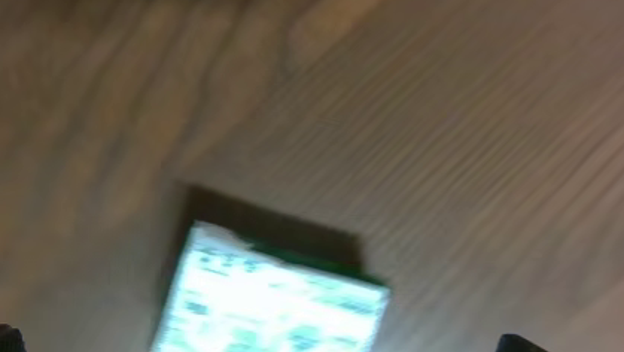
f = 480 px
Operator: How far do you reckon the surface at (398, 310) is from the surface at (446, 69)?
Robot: 114 mm
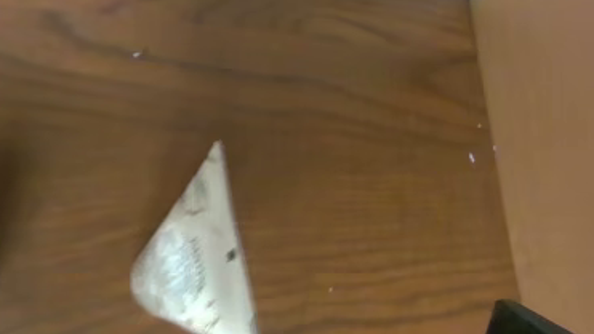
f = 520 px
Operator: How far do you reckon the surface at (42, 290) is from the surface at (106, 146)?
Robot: 109 mm
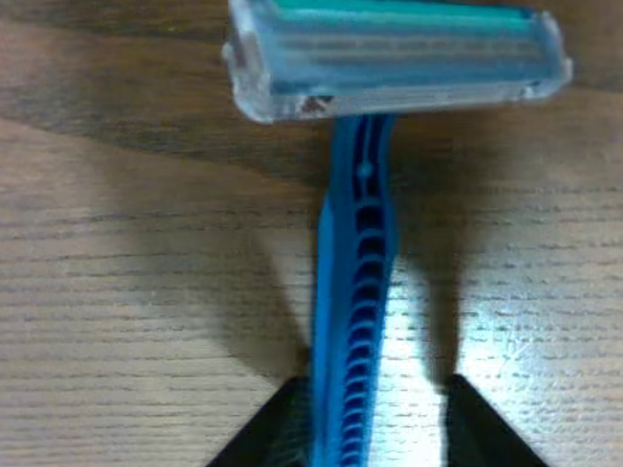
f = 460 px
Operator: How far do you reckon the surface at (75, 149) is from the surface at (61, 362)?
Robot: 49 mm
